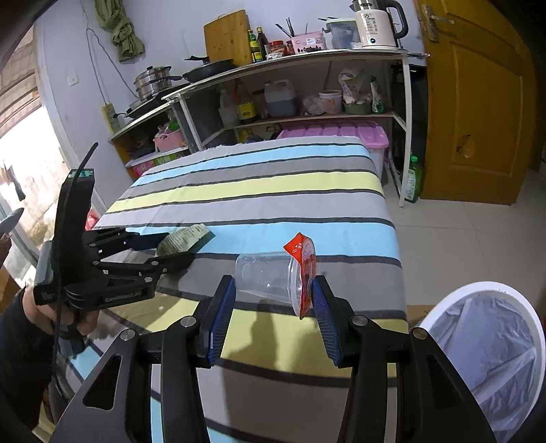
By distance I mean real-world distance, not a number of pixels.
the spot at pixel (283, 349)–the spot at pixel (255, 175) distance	26 cm
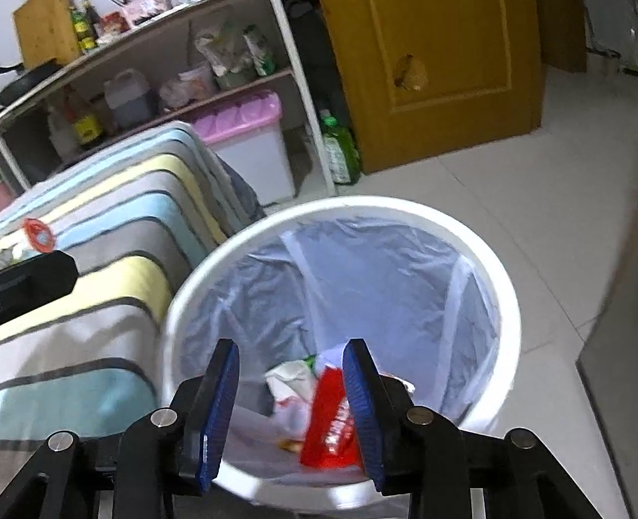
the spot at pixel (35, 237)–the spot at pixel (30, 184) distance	100 cm
